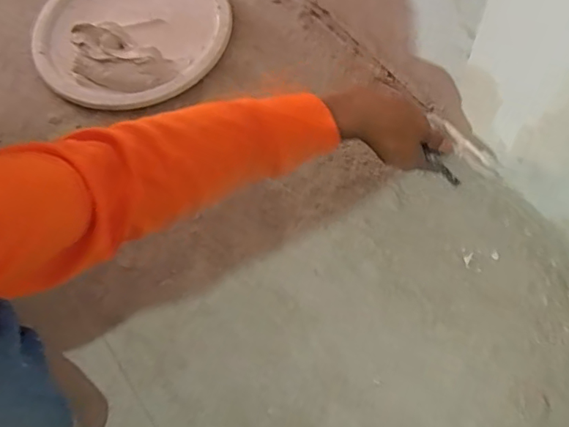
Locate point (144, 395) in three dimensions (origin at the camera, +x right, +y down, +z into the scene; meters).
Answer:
(-0.153, 0.198, 0.582)

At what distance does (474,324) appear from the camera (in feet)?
1.942

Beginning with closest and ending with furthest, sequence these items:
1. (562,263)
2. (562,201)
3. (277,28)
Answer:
1. (562,201)
2. (562,263)
3. (277,28)

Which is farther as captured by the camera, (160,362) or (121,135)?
(160,362)

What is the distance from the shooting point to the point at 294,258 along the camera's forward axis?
24.83 inches

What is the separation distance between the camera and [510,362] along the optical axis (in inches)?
22.54

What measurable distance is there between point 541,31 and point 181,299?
48.1cm

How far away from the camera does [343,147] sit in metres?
0.681

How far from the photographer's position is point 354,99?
1.627 ft

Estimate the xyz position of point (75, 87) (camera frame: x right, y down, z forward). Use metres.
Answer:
(-0.304, -0.186, 0.740)

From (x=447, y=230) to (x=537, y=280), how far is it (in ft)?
0.391

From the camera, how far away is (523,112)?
513 millimetres

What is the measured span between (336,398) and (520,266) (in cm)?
27.1

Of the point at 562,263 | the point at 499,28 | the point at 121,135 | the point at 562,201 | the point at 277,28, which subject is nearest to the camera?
the point at 121,135

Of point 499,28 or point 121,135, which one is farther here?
point 499,28

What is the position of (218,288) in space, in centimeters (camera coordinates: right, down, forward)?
(-7.8, 8.9, 61.9)

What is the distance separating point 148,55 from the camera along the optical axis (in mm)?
733

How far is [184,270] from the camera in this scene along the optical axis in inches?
24.82

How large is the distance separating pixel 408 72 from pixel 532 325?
34.9 centimetres

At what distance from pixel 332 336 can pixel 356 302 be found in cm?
5.0

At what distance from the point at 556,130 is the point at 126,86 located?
22.56 inches

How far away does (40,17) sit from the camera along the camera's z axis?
79.0 cm
